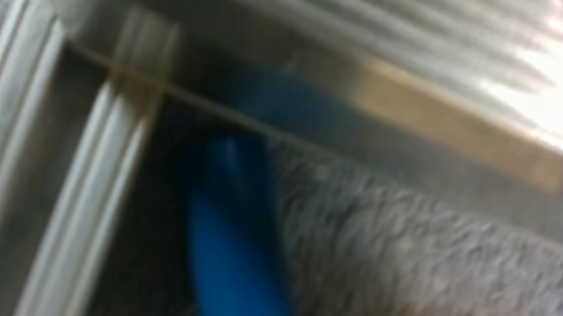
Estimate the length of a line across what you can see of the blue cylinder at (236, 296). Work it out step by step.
Physical size ≈ 1.6 cm
Opposite edges: (196, 303), (285, 289)
Apparent size = √((285 − 196)² + (303 − 289)²) = 90 px
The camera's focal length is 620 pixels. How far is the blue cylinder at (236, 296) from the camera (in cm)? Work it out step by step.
Depth = focal length × physical size / apparent size = 620 × 1.6 / 90 = 11.0 cm
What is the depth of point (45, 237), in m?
0.091
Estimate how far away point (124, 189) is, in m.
0.095
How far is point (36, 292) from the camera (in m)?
0.090
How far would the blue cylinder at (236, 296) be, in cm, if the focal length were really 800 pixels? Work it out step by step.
Depth = focal length × physical size / apparent size = 800 × 1.6 / 90 = 14.2 cm
